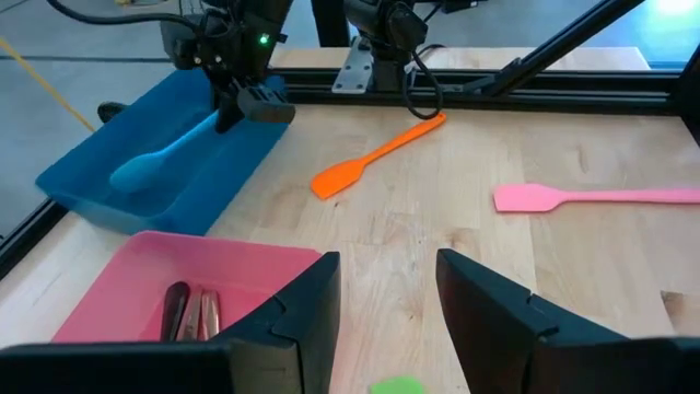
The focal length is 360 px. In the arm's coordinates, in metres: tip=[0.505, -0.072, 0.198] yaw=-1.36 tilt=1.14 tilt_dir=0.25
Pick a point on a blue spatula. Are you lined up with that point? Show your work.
Blue spatula: pixel (164, 157)
Where the gripper would land if lowered vertically: below the image
Gap right in the image: about -0.262 m
Gap up in the image: about 0.287 m
Image right, in the arm's axes = (cos(yaw), sin(yaw)) = (cos(-1.36), sin(-1.36)) = (0.209, -0.978)
Image up, in the arm's axes = (-sin(yaw), cos(yaw)) = (0.978, 0.209)
Move = gap right * image right + gap up * image up = -0.262 * (0.209, -0.978) + 0.287 * (0.978, 0.209) = (0.226, 0.316) m
Goal = tip + move = (0.505, -0.072) + (0.226, 0.316) = (0.731, 0.244) m
Distance to move = sqrt(0.226^2 + 0.316^2) = 0.388 m
Lined up (within 0.02 m)? 0.388 >= 0.02, so no
